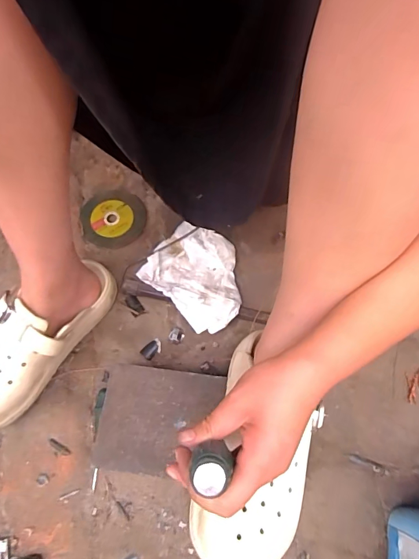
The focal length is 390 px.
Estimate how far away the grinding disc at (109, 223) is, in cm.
61.8
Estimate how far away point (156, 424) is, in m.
0.453
